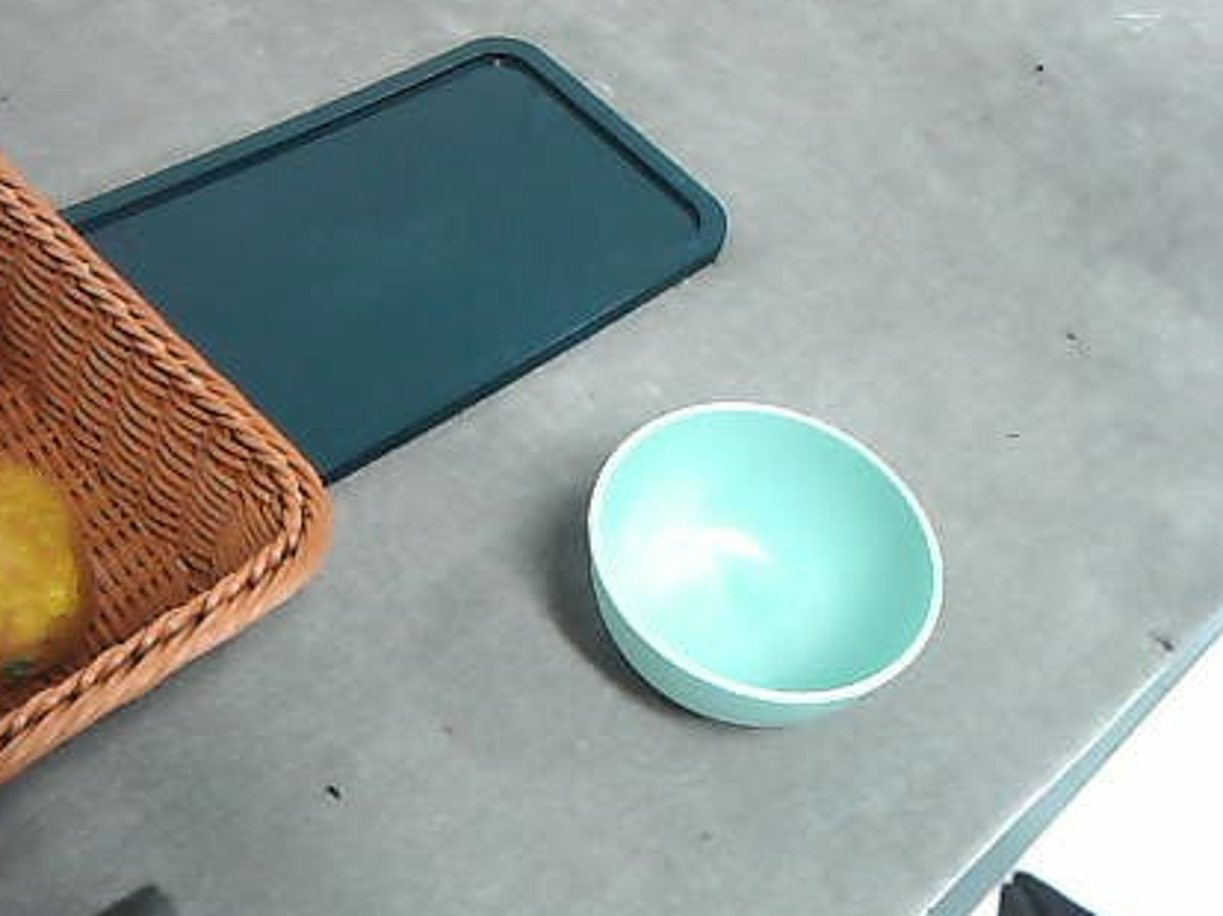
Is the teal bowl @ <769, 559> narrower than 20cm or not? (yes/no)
Yes.
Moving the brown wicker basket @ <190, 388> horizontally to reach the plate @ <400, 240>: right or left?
Right.
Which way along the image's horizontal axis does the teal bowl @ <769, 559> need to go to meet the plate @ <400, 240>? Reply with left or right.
Left.
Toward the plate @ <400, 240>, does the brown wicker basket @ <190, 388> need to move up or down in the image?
Up.
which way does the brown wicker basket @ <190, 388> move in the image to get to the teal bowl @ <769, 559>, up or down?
Down.
